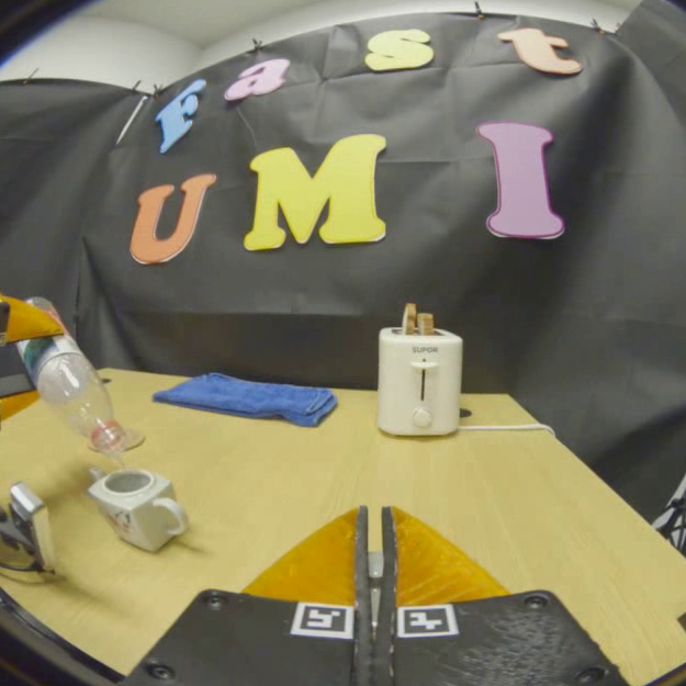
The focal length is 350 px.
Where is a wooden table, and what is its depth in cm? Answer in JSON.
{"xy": [509, 502], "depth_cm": 31.9}
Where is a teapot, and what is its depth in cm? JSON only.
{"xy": [136, 505], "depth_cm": 18.7}
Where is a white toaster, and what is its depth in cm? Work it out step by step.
Pixel: (418, 381)
Opposite edges: (378, 380), (460, 382)
Size in the image = √((460 − 378)² + (382 − 380)²) = 82 px
True size ≈ 12.3 cm
Distance from the camera = focal length × true size / size in the image = 350 × 12.3 / 82 = 52.5 cm
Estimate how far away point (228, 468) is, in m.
0.385
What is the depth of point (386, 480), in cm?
38.4
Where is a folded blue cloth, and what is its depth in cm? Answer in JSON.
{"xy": [246, 397], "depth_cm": 63.6}
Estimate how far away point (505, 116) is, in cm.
57.4
